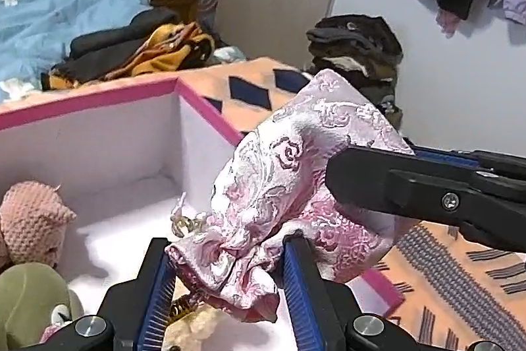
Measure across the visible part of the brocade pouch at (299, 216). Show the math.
Real size ≈ 6.1 cm
Endpoints: (237, 146), (354, 278)
Size in the image = √((354 − 237)² + (278 − 146)²) = 176 px
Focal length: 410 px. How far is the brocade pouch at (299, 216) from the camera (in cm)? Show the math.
Distance from the camera = focal length × real size ÷ size in the image = 410 × 6.1 ÷ 176 = 14.2 cm
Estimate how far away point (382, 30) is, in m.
1.426
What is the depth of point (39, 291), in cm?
20.7
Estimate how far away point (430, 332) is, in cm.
29.0
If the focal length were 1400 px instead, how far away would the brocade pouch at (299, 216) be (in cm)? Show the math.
Distance from the camera = focal length × real size ÷ size in the image = 1400 × 6.1 ÷ 176 = 48.5 cm
